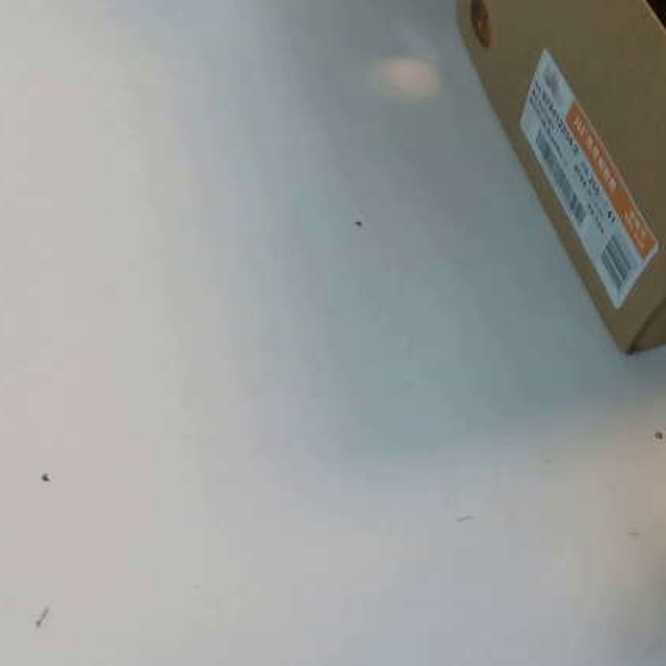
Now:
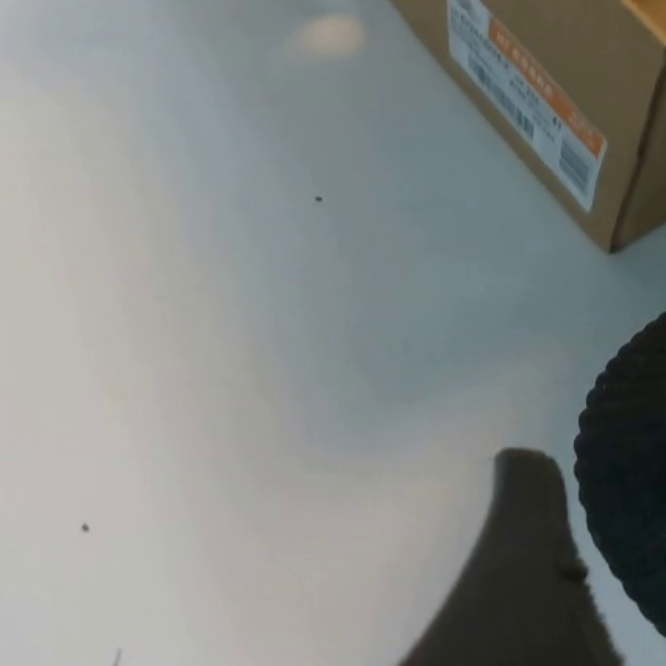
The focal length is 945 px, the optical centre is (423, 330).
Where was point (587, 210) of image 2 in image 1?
[616, 306]
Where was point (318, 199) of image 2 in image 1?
[358, 224]
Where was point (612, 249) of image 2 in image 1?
[629, 350]
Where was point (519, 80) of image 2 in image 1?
[585, 167]
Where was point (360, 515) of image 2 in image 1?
[325, 543]
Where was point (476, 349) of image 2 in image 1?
[476, 410]
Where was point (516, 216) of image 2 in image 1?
[544, 294]
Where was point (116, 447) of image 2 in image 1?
[100, 413]
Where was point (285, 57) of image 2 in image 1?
[360, 84]
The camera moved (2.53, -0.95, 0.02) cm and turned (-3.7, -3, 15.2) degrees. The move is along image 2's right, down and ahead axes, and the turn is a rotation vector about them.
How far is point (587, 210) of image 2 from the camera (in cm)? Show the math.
Same point in image 1: (616, 306)
Lens distortion: small
With the camera's turn undone = (616, 306) rotated by (3.7, 3, -15.2) degrees = (647, 187)
Disparity in x = 647 - 587 = 60 px
Pixels from centre = 647 - 423 = 224 px
Depth = (focal length × move right - pixels from centre × move ahead) / disparity = (945 × 2.53 - 224 × 0.02) / 60 = (2390.85 - 4.48) / 60 = 2386.37 / 60 = 39.8 cm
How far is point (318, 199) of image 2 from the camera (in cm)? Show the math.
Same point in image 1: (358, 224)
Lens distortion: small
With the camera's turn undone = (358, 224) rotated by (3.7, 3, -15.2) degrees = (373, 177)
Disparity in x = 373 - 318 = 55 px
Pixels from centre = 373 - 423 = -50 px
Depth = (focal length × move right - pixels from centre × move ahead) / disparity = (945 × 2.53 - (-50) × 0.02) / 55 = (2390.85 - (-1)) / 55 = 2391.85 / 55 = 43.5 cm
